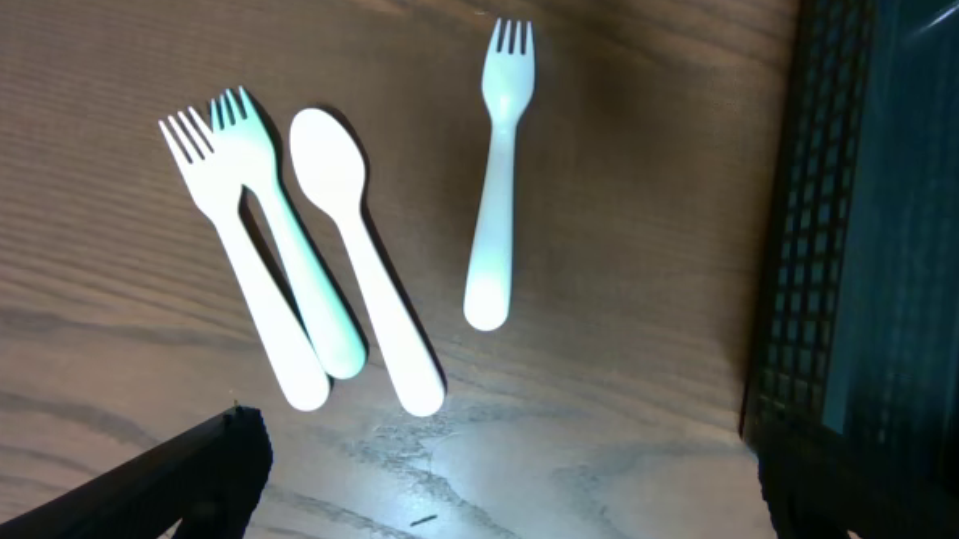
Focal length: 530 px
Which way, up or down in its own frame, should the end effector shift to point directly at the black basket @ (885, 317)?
Down
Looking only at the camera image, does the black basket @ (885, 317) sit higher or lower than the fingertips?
Higher
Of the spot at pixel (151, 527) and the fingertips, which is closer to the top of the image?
The fingertips
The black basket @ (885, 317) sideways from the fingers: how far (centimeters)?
Right 19.1 centimeters
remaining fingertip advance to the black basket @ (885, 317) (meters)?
Approximately 0.149 meters
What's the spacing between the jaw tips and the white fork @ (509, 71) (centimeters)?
Approximately 20.8 centimeters
